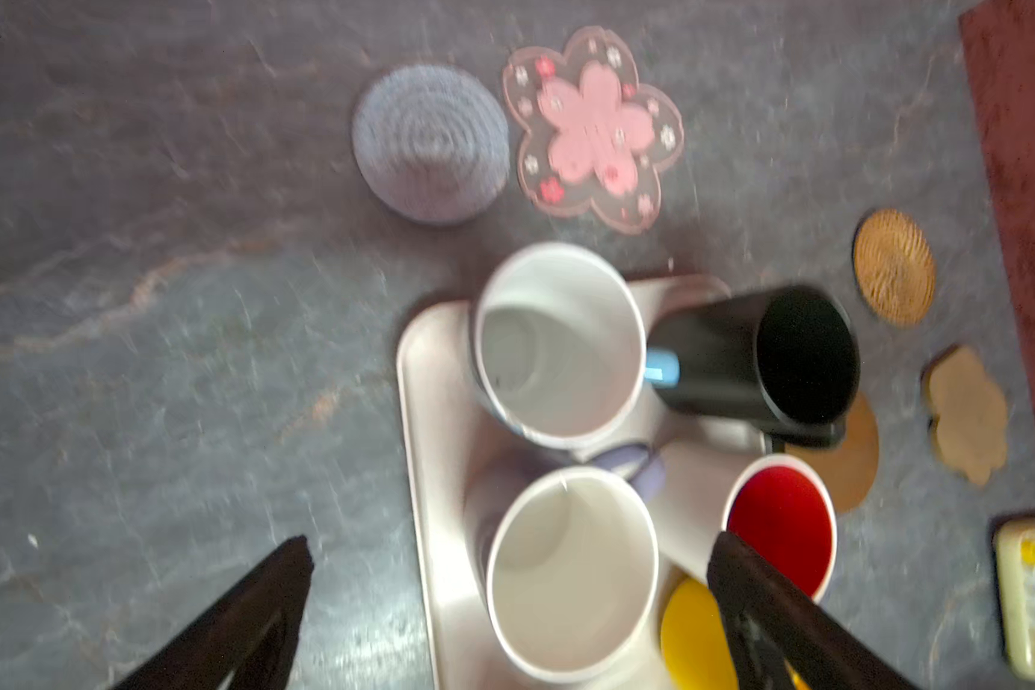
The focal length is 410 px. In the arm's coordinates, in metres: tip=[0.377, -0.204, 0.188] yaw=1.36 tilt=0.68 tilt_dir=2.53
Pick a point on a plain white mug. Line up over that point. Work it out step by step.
Plain white mug: at (580, 365)
Going straight down, the gripper lands at: (431, 451)
Offset right in the image ≈ 0.073 m
Offset up in the image ≈ 0.048 m
Image right, in the arm's axes = (cos(yaw), sin(yaw)) = (cos(1.36), sin(1.36)) = (0.209, 0.978)
Image up, in the arm's axes = (-sin(yaw), cos(yaw)) = (-0.978, 0.209)
Move = offset right × image right + offset up × image up = 0.073 × (0.209, 0.978) + 0.048 × (-0.978, 0.209) = (-0.032, 0.081) m
Goal = tip + move = (0.377, -0.204) + (-0.032, 0.081) = (0.345, -0.123) m
Length of the move = √((-0.032)² + 0.081²) = 0.087 m
Already lined up (within 0.02 m)? 0.087 ≥ 0.02, so no
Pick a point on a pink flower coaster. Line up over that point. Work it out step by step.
Pink flower coaster: at (605, 124)
Going straight down, the gripper lands at: (431, 451)
Offset right in the image ≈ 0.129 m
Offset up in the image ≈ 0.229 m
Image right, in the arm's axes = (cos(yaw), sin(yaw)) = (cos(1.36), sin(1.36)) = (0.209, 0.978)
Image up, in the arm's axes = (-sin(yaw), cos(yaw)) = (-0.978, 0.209)
Move = offset right × image right + offset up × image up = 0.129 × (0.209, 0.978) + 0.229 × (-0.978, 0.209) = (-0.197, 0.174) m
Goal = tip + move = (0.377, -0.204) + (-0.197, 0.174) = (0.180, -0.030) m
Length of the move = √((-0.197)² + 0.174²) = 0.263 m
Already lined up (within 0.02 m)? 0.263 ≥ 0.02, so no
